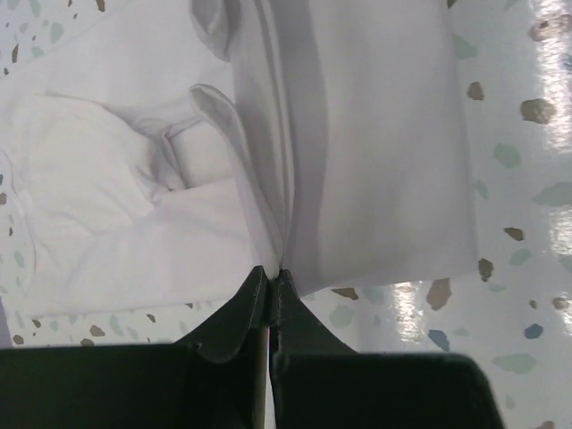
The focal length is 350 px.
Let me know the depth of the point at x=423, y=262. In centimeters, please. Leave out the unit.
20.5
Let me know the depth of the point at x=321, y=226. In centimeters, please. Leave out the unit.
21.1
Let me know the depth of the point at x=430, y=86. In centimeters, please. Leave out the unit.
18.7
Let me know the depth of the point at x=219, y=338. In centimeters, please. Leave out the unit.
7.6
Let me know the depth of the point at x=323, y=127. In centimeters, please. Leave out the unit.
20.6
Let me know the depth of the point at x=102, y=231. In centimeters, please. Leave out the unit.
31.1
